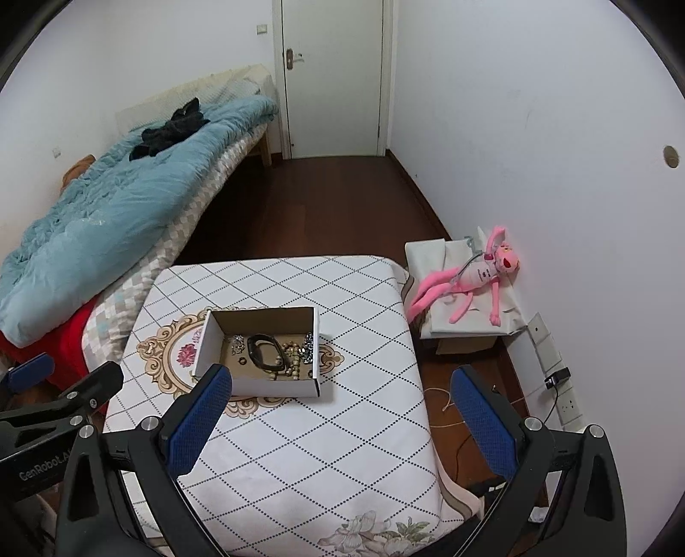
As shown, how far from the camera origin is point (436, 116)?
3.686ft

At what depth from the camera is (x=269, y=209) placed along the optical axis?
5.126 ft

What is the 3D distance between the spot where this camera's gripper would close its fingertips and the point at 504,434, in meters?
0.085

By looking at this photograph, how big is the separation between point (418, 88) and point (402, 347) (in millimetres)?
1633

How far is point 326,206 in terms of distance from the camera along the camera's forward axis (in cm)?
156.7

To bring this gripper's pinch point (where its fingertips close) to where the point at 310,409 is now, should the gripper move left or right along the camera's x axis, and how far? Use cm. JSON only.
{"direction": "left", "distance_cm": 4.6}

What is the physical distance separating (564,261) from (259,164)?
7.641 ft

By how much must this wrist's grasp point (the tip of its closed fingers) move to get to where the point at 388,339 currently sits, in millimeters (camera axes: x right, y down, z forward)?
(80, 46, 310)

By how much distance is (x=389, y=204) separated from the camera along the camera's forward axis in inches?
63.15

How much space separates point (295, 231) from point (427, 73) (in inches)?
48.59

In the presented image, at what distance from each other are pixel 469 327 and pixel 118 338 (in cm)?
94.6

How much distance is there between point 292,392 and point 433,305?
581 millimetres

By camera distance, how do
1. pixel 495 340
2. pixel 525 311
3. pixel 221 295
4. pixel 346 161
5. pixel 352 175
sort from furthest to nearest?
pixel 346 161 → pixel 352 175 → pixel 495 340 → pixel 525 311 → pixel 221 295

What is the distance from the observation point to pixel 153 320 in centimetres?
45.9

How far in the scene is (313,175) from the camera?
6.244 ft

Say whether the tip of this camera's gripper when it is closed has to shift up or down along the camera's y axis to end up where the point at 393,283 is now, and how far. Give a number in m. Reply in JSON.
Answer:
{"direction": "up", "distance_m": 0.052}

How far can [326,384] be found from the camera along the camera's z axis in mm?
388

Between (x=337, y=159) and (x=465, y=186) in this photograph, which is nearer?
(x=465, y=186)

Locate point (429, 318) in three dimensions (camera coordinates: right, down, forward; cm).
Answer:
(26.9, 8.1, 77.0)

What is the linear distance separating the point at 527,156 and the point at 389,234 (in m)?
0.872

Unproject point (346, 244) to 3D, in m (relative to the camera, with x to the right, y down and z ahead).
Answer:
(0.033, -0.240, 1.331)

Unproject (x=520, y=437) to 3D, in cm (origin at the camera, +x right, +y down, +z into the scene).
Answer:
(5.5, 4.5, 5.8)

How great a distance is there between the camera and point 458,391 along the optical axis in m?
0.097

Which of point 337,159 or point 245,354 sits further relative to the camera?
point 337,159

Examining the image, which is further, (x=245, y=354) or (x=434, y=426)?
(x=434, y=426)

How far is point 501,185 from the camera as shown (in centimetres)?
75.1

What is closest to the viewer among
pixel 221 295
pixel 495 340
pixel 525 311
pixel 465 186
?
pixel 221 295
